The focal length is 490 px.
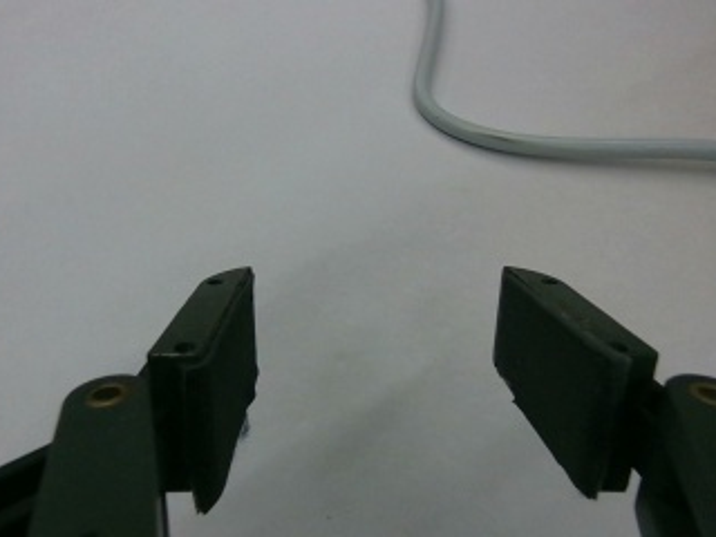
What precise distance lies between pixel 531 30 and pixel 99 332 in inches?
8.91

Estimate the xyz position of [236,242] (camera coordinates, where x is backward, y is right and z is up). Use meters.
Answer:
(-0.177, -0.045, 0.009)

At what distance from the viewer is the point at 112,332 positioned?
162 mm

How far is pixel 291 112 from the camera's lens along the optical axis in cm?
21.3

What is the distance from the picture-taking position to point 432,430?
13.6 cm

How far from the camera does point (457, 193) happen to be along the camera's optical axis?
0.593 ft

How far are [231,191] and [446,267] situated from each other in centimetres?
8.9

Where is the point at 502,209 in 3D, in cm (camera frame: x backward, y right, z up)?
(-17.5, 5.1, 2.1)

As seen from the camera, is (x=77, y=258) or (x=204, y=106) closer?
(x=77, y=258)

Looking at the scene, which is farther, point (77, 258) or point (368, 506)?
point (77, 258)

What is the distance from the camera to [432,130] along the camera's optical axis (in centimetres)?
19.9

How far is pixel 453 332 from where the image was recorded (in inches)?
5.97

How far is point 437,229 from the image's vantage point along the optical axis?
0.17 metres

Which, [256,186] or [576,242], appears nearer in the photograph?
[576,242]

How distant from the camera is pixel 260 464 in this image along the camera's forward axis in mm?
135

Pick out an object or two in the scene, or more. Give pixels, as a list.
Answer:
- grey cord (578, 142)

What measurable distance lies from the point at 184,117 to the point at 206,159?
0.106 feet
